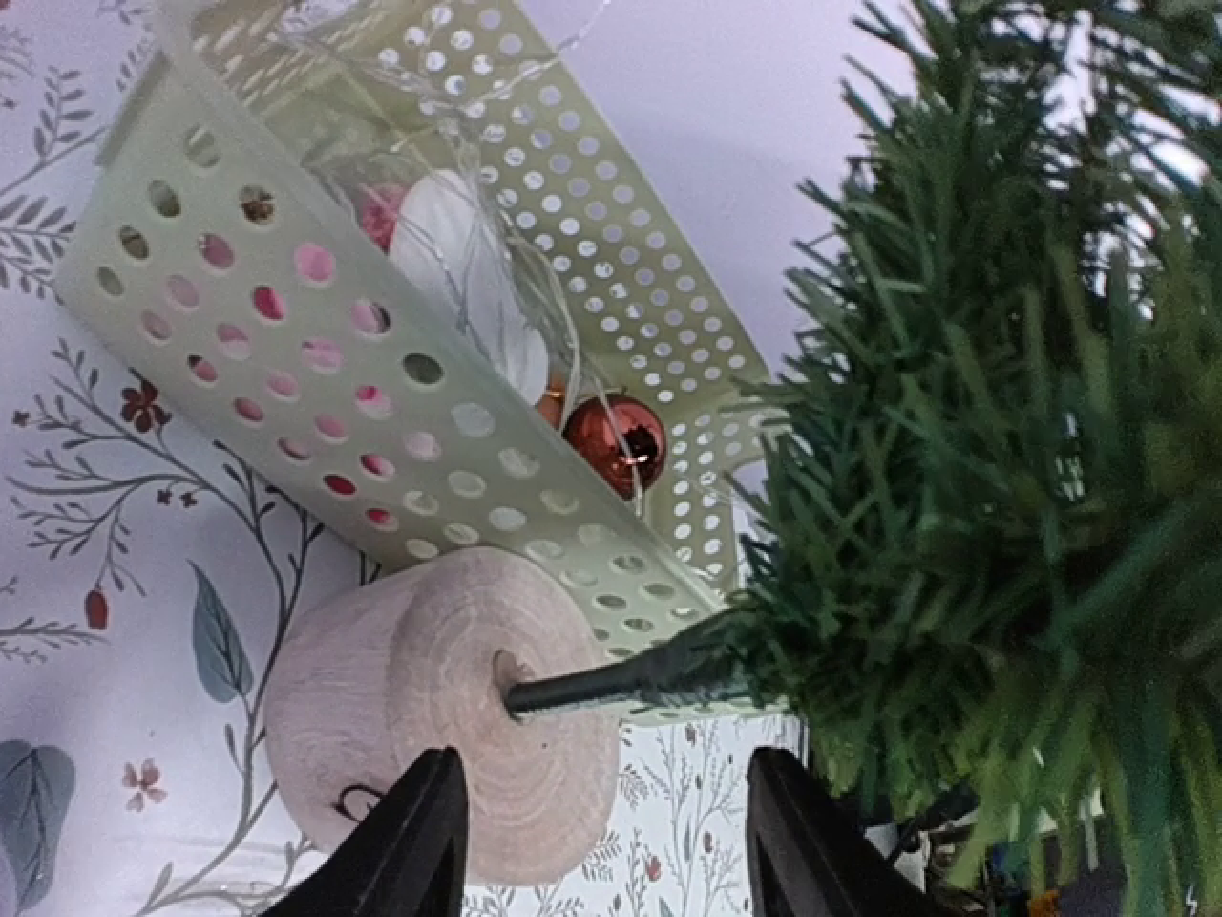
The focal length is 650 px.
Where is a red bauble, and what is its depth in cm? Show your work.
Position in the image: (615, 440)
Endpoints: (586, 401), (657, 476)
Span in pixels = √((657 - 586)² + (476 - 401)²) = 103 px
Physical span ≈ 4.4 cm
Distance from the camera = focal length × physical span / span in pixels = 650 × 4.4 / 103 = 27.8 cm
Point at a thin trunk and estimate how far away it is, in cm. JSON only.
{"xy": [611, 679], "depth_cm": 12.5}
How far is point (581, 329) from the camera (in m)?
0.352
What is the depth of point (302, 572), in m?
0.158
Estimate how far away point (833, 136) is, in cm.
43.1
